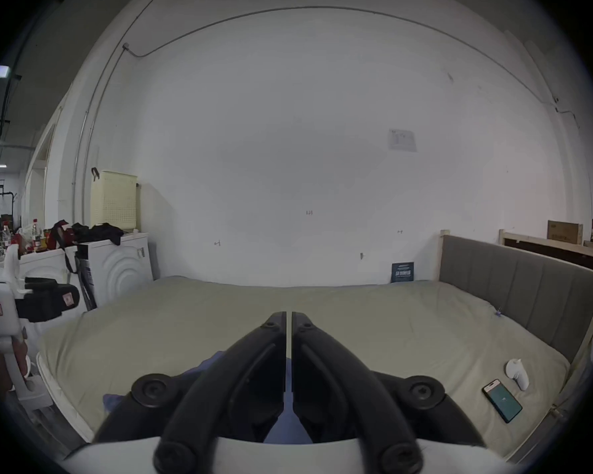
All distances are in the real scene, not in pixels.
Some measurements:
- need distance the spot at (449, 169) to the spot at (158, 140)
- Around 2366 millimetres, point to point.
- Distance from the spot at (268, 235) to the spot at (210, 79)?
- The distance is about 1415 millimetres.
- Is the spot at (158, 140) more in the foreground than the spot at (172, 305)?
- Nope
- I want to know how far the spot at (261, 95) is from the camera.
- 1100 millimetres from the camera.
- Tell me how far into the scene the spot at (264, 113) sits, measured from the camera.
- The depth is 1117 millimetres.
